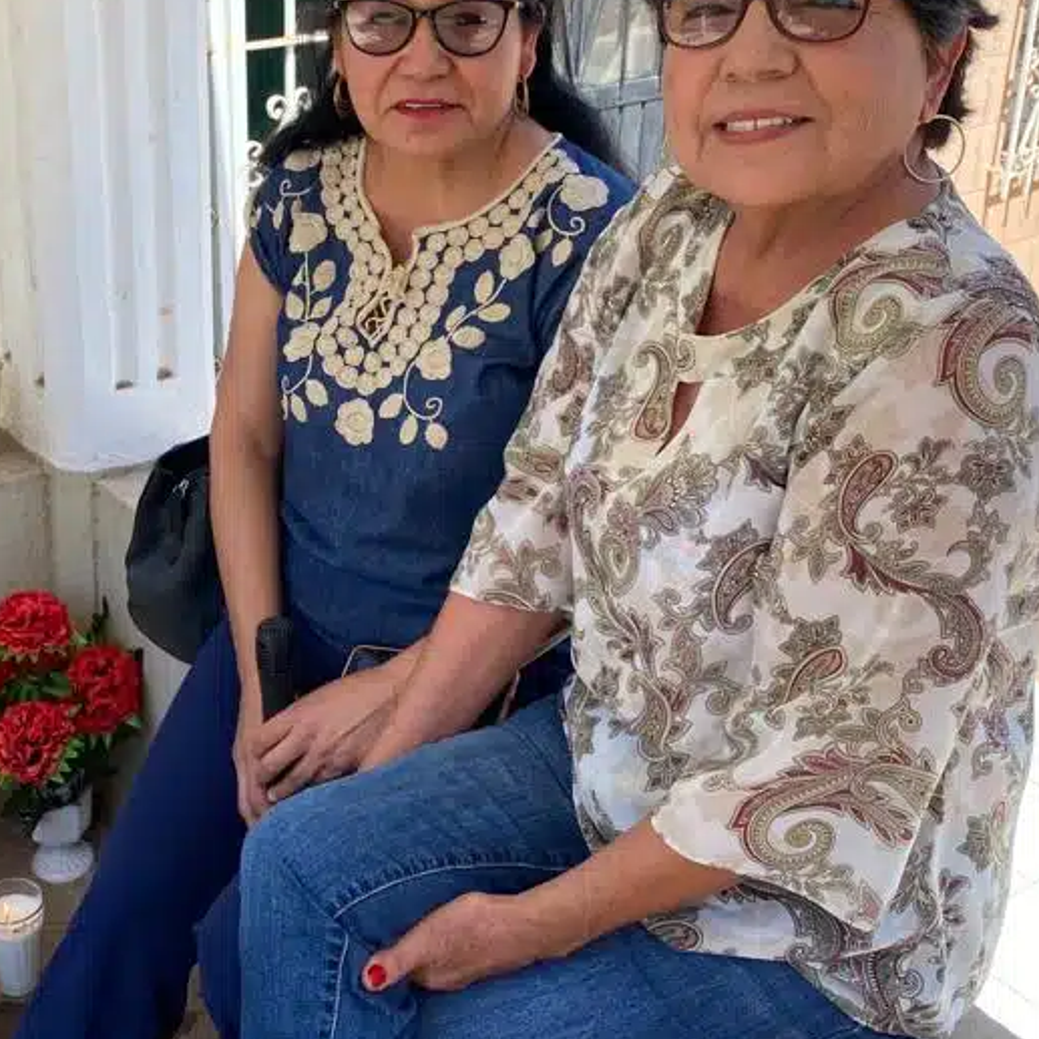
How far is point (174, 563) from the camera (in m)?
2.18
